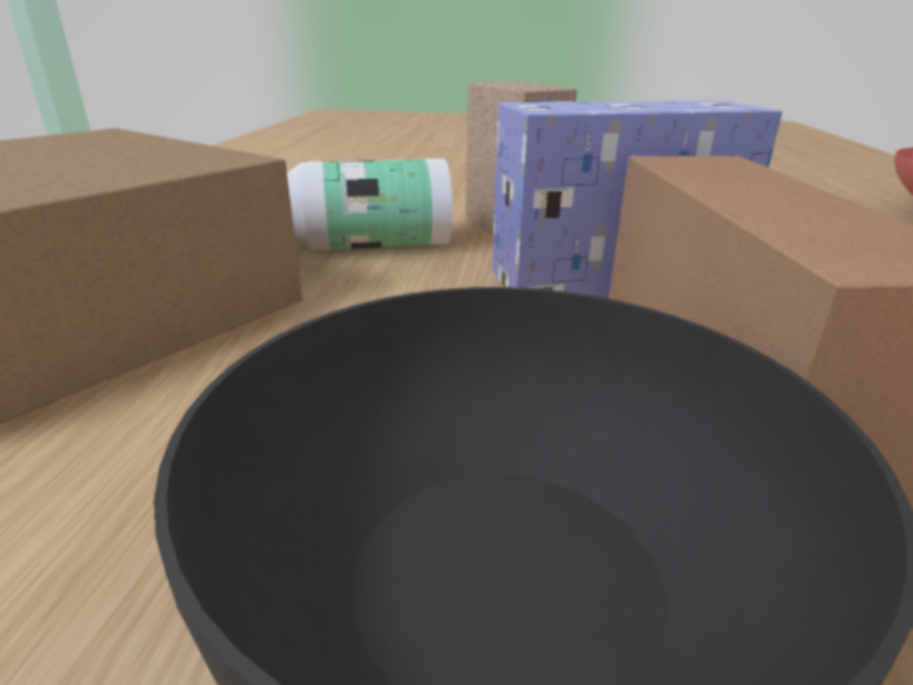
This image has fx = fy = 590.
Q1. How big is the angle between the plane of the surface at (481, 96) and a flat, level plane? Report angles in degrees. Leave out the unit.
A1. 90

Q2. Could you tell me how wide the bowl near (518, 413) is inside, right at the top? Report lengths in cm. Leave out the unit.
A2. 17.1

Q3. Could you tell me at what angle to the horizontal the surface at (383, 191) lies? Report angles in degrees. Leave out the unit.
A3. 59

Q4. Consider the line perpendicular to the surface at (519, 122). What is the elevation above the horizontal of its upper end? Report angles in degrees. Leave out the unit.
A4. 0

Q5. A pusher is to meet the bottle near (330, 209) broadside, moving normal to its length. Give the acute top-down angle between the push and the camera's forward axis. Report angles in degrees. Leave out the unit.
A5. 11

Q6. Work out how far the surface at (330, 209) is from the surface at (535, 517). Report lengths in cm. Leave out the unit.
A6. 29.4

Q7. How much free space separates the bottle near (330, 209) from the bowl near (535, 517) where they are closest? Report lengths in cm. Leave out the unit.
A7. 21.8

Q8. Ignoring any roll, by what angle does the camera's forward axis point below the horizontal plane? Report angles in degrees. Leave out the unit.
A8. 28

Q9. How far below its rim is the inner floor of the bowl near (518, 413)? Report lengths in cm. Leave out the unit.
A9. 6.1

